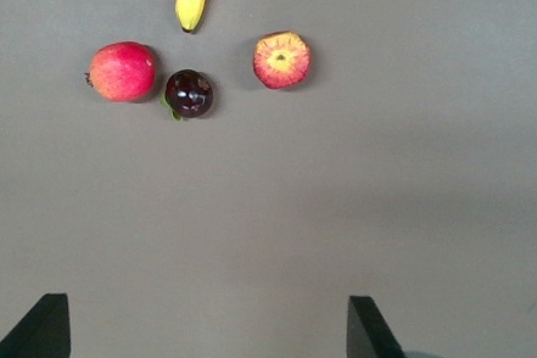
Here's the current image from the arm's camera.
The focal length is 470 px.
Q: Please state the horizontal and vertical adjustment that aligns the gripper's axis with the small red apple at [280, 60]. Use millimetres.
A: Right by 59 millimetres and up by 122 millimetres.
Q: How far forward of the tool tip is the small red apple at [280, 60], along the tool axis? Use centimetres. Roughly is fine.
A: About 39 centimetres.
